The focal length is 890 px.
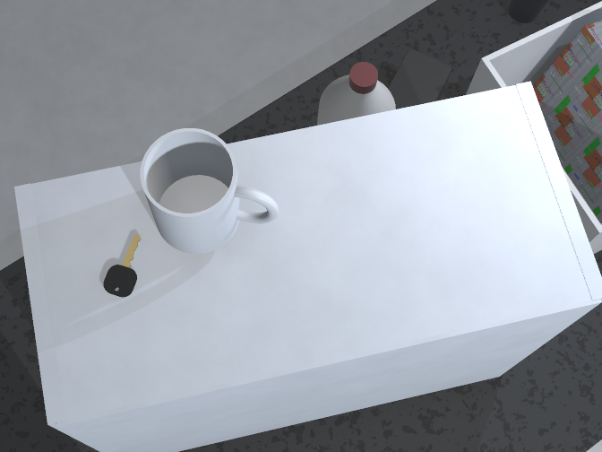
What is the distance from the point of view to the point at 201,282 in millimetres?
790

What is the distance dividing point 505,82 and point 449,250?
0.49 m

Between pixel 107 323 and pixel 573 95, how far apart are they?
704 mm

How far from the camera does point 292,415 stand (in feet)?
3.40

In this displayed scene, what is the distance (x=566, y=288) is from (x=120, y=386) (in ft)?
1.32

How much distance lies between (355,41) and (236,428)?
135.5 centimetres

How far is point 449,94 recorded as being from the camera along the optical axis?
128.7 cm

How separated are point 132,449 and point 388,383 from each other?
29.5 centimetres

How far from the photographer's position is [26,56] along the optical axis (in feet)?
7.01

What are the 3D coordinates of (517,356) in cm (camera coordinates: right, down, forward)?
(24.4, 14.7, 100.7)

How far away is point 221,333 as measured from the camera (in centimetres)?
77.5

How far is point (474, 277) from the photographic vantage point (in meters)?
0.80

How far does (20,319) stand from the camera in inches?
45.57

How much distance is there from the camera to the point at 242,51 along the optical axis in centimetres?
215.9

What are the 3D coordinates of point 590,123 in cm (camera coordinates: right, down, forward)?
(37.6, -13.3, 115.8)

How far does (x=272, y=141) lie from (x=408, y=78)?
17.17 inches

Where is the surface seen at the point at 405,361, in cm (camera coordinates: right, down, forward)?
(10.0, 13.0, 85.4)

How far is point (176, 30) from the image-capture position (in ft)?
7.13
